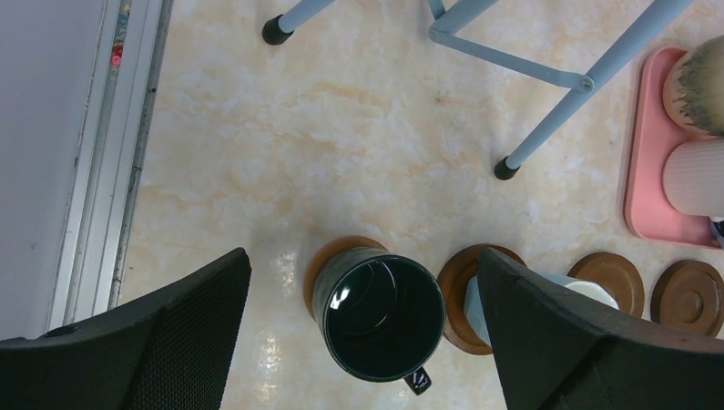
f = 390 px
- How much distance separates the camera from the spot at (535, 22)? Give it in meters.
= 0.402
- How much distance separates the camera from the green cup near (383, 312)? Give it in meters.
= 0.351
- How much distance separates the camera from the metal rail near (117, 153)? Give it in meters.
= 0.310
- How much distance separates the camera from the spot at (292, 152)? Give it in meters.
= 0.339
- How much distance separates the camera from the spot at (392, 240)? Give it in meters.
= 0.367
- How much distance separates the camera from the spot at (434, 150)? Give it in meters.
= 0.376
